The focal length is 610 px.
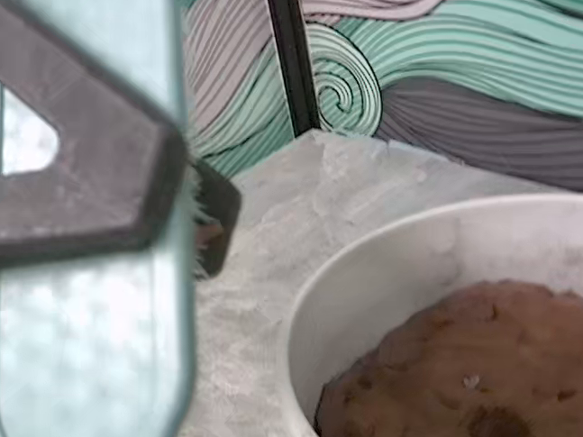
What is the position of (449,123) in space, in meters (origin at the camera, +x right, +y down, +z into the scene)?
(0.155, -0.093, 0.729)

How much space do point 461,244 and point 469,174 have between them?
26.2 centimetres

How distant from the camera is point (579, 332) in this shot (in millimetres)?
301

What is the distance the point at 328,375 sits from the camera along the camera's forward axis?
31.3 centimetres

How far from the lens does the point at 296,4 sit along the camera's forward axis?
85.0 cm

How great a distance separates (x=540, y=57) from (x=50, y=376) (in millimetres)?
686

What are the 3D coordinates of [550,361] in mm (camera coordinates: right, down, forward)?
(101, 57, 293)

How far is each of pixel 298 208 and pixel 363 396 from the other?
0.316 m

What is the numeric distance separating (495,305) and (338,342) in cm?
7.1

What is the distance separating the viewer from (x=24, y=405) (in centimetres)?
7.2

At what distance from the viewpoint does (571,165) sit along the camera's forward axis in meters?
0.618

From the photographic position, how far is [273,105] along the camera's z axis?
756 millimetres

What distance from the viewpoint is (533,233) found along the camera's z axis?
340 millimetres

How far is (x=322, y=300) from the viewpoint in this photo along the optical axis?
1.070 ft

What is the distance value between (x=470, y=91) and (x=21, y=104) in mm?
705

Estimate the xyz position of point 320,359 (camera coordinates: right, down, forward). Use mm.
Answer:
(11, 65, 313)

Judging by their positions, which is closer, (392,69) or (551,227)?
(551,227)

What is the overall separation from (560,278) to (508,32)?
0.422m

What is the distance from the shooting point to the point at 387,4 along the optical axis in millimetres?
783
